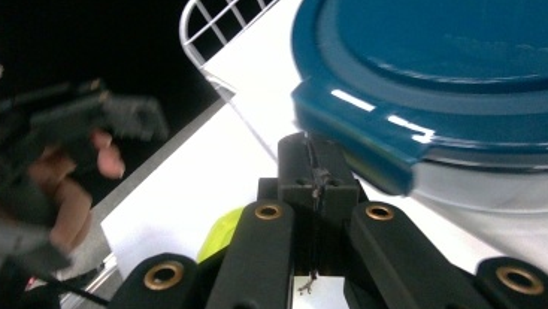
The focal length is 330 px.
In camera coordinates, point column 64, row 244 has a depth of 246 millimeters.
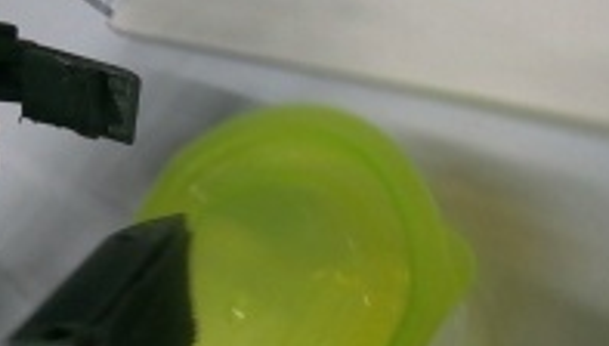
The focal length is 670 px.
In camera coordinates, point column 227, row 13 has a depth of 303 millimeters.
